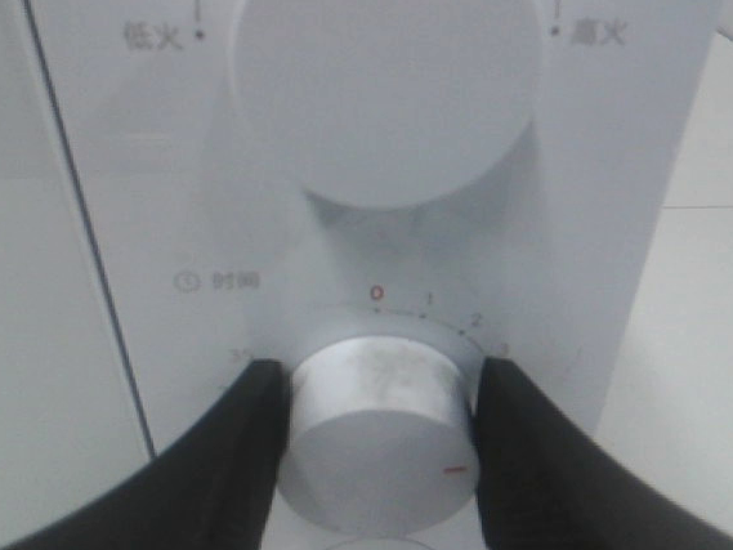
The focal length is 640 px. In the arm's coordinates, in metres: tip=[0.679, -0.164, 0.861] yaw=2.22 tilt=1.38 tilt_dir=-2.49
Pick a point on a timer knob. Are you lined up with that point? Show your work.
Timer knob: at (379, 417)
Where the gripper would land, going straight down: (378, 407)
Error right in the picture ~ -0.001 m
Error up in the picture ~ -0.013 m
Picture right, in the arm's axes = (cos(yaw), sin(yaw)) = (cos(2.22), sin(2.22)) = (-0.605, 0.797)
Picture up, in the arm's axes = (-sin(yaw), cos(yaw)) = (-0.797, -0.605)
Move = error right * picture right + error up * picture up = -0.001 * (-0.605, 0.797) + (-0.013) * (-0.797, -0.605) = (0.011, 0.007) m
Goal = tip + move = (0.679, -0.164) + (0.011, 0.007) = (0.690, -0.157) m
Distance to move = sqrt(0.011**2 + 0.007**2) = 0.013 m
Lined up (within 0.02 m)? 0.013 < 0.02, so yes
